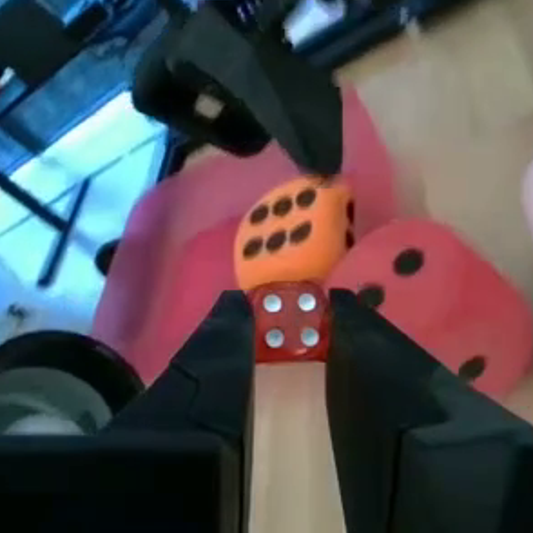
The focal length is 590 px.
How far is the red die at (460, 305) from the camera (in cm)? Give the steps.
Actual size ≈ 10.7 cm
Endpoints: (363, 239), (532, 355)
Size in the image = √((532 - 363)² + (355 - 239)²) = 205 px
Depth = focal length × actual size / size in the image = 590 × 10.7 / 205 = 30.8 cm
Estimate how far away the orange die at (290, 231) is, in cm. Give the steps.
Actual size ≈ 8.8 cm
Endpoints: (236, 238), (351, 224)
Size in the image = √((351 - 236)² + (238 - 224)²) = 116 px
Depth = focal length × actual size / size in the image = 590 × 8.8 / 116 = 44.8 cm
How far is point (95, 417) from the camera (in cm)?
38.4
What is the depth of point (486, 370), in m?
0.29
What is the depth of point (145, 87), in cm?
25.1
